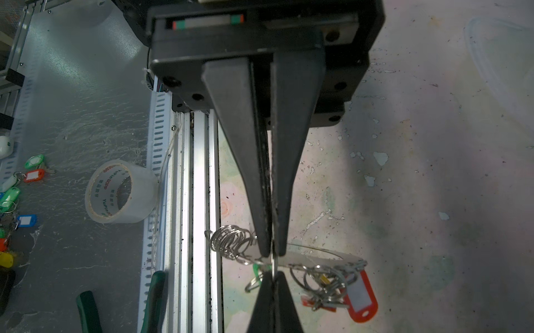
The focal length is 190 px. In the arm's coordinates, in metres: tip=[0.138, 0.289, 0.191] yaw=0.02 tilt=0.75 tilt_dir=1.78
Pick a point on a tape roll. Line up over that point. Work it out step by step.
Tape roll: at (112, 174)
Where the gripper would land: (292, 247)
Error right in the picture ≈ -0.295 m
Error up in the picture ≈ 0.108 m
Picture right, in the arm's axes = (cos(yaw), sin(yaw)) = (cos(0.02), sin(0.02)) = (1.000, 0.020)
Picture up, in the arm's axes = (-sin(yaw), cos(yaw)) = (-0.020, 1.000)
Move = error right × picture right + error up × picture up = -0.295 × (1.000, 0.020) + 0.108 × (-0.020, 1.000) = (-0.297, 0.102) m
Goal = tip + move = (0.138, 0.289) + (-0.297, 0.102) = (-0.159, 0.391) m
Length of the move = √((-0.297)² + 0.102²) = 0.314 m
Lined up already (within 0.02 m)? 0.314 ≥ 0.02, so no
